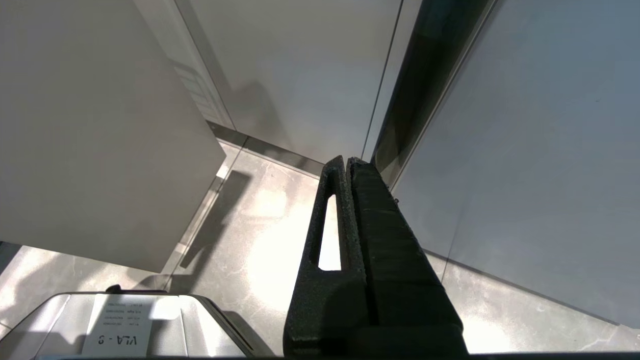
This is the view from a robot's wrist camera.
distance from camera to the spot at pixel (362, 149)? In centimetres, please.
65.5 centimetres.
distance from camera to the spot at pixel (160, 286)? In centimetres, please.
79.9 centimetres.
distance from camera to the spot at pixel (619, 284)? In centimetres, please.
55.4 centimetres.
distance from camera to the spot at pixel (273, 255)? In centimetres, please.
83.0 centimetres.
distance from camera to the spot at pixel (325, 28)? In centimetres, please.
39.7 centimetres.
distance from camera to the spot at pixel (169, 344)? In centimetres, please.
51.9 centimetres.
